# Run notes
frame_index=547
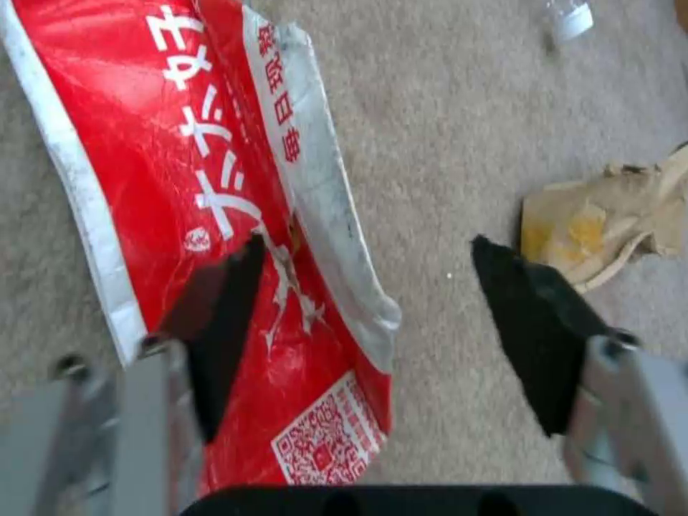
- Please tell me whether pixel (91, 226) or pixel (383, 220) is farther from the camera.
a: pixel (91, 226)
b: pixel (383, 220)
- b
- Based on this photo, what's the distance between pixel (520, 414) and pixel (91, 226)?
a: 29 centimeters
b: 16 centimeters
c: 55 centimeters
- a
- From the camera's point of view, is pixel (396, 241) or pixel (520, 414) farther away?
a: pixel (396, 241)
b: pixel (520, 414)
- b
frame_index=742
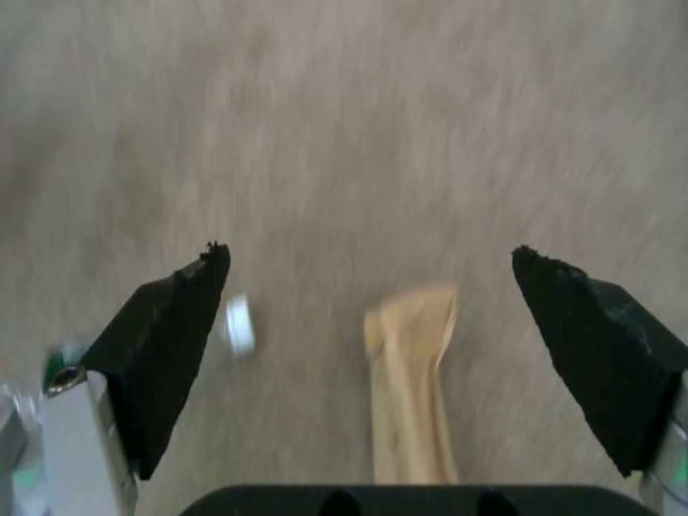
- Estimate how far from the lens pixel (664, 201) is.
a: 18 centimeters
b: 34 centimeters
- b
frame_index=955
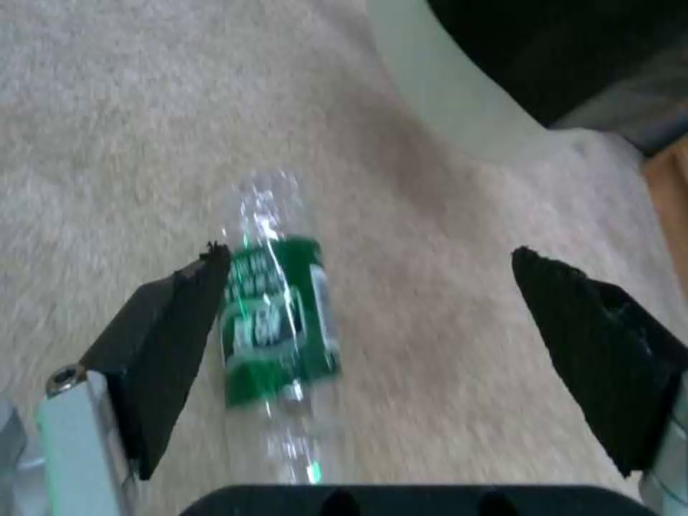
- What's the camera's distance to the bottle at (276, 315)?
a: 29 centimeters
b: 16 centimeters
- b
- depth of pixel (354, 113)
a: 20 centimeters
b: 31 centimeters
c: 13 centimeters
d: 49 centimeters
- b
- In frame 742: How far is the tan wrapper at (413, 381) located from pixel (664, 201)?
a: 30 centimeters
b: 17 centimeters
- a
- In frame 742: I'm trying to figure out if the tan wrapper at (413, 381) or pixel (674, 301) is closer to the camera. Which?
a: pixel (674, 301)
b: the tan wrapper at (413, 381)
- b
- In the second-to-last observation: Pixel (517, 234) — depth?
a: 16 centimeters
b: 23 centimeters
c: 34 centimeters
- c
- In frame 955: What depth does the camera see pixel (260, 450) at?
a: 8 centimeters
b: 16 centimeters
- b
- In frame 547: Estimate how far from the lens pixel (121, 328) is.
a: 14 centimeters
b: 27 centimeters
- a
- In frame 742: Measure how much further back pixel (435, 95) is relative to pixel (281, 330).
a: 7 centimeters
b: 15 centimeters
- a
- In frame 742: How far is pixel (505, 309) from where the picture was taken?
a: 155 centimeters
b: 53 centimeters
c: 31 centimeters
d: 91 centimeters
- c
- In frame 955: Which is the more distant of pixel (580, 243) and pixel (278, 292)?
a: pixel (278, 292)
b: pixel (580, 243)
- b
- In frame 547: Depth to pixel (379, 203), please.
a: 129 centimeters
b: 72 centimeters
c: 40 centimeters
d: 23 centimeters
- d
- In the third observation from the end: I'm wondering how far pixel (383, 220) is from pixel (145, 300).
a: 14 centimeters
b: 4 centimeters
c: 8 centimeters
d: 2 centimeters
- a
